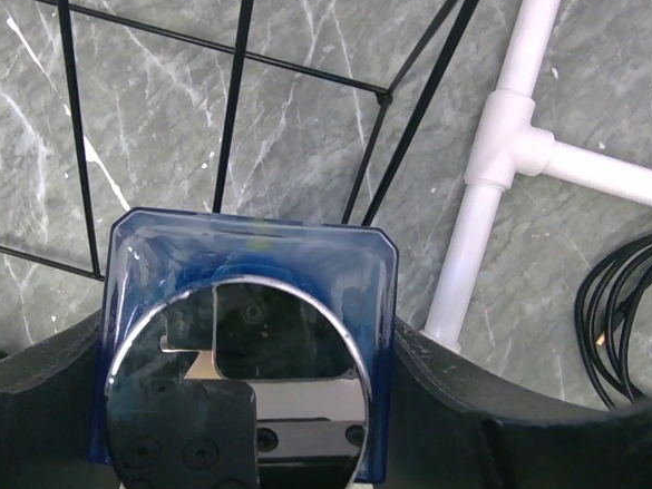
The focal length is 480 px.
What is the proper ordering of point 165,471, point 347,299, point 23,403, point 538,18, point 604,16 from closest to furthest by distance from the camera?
1. point 23,403
2. point 165,471
3. point 347,299
4. point 538,18
5. point 604,16

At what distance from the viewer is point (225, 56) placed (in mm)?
368

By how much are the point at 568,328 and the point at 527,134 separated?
0.16 m

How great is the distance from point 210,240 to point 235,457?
1.80 inches

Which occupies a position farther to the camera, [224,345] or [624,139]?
[624,139]

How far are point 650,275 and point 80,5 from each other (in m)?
0.49

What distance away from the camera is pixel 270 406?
3.74 inches

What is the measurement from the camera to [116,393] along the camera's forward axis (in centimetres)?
8.9

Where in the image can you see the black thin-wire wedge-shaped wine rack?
(78,130)

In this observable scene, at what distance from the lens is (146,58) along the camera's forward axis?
0.36 m

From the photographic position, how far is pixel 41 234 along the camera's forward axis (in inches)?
14.22

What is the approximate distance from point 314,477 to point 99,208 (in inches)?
13.06

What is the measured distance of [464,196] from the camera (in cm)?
38.9

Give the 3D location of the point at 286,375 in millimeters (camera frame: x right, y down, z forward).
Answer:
(-8, 27, 97)

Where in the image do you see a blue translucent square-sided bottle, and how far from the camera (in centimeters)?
(245, 264), 10.5 centimeters

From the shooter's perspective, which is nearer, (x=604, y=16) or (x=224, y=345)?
(x=224, y=345)

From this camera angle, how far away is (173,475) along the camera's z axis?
0.290 ft

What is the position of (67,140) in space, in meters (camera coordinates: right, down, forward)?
(-0.205, -0.082, 0.360)

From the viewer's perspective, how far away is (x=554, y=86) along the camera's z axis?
1.286 ft
